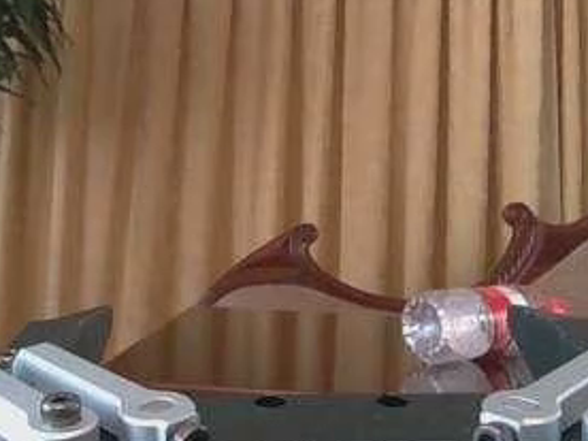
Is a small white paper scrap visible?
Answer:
No
how far is it the point at (552, 260) to the point at (320, 220)
I need it in cm.
Answer:
79
